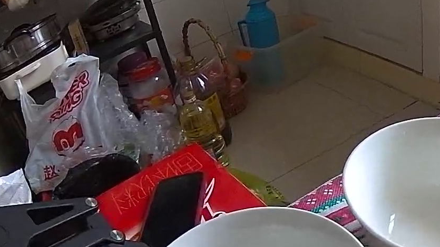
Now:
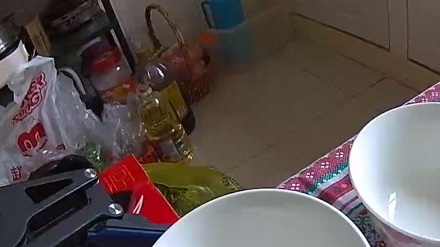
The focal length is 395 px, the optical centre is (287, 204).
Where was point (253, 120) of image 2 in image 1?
[289, 136]
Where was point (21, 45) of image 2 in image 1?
[62, 45]
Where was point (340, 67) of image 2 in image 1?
[372, 90]
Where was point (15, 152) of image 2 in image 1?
[49, 151]
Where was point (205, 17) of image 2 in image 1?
[241, 36]
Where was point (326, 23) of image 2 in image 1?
[359, 48]
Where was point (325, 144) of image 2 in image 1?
hidden
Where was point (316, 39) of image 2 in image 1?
[348, 63]
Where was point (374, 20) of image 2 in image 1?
[408, 45]
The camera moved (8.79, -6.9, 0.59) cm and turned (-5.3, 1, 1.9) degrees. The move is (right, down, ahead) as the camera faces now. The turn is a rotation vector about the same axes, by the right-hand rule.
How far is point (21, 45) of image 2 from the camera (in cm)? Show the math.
In image 1: (62, 45)
Lens distortion: too large to triangulate
Depth ≈ 93.0 cm
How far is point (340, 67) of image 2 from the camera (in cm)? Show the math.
In image 1: (372, 90)
Lens distortion: too large to triangulate
Depth ≈ 137.7 cm
